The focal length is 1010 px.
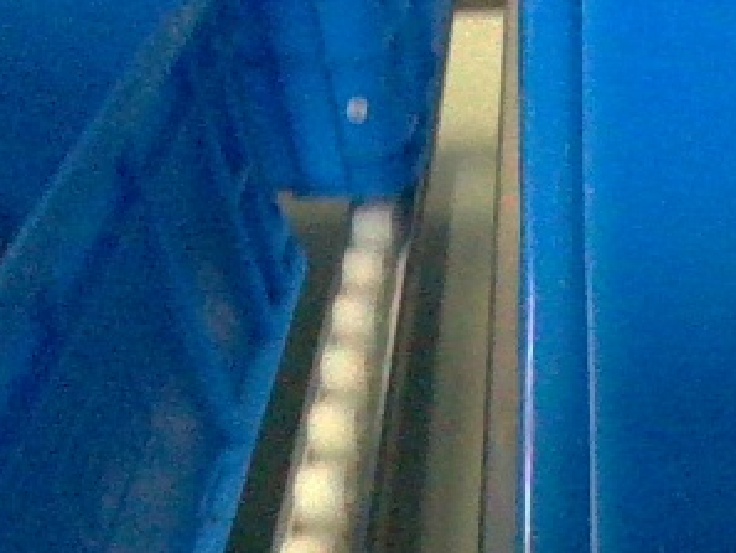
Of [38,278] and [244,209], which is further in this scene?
[244,209]

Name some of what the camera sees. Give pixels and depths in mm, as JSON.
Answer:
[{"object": "blue box", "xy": [28, 482], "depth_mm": 279}, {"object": "roller rail", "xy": [323, 462], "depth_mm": 436}]

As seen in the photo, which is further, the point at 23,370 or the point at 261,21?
the point at 261,21

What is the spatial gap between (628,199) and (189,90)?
33.1cm

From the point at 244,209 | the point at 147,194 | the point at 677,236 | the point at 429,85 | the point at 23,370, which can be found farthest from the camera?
the point at 429,85

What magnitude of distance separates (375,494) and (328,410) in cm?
4.8

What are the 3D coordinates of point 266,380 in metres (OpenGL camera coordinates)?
(-0.044, -0.047, -0.458)

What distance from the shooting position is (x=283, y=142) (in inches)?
21.40

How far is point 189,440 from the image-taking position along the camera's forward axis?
15.51 inches

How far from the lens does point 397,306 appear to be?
51.4 centimetres

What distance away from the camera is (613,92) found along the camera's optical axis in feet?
0.266

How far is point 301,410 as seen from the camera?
1.619 feet

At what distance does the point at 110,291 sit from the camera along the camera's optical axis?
0.333m

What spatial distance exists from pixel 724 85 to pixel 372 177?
0.472 metres

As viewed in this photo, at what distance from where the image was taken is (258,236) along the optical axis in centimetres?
47.1

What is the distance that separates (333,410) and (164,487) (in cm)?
10.5

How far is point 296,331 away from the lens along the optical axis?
1.741 feet

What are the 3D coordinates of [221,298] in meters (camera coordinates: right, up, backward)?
(-0.058, -0.010, -0.426)
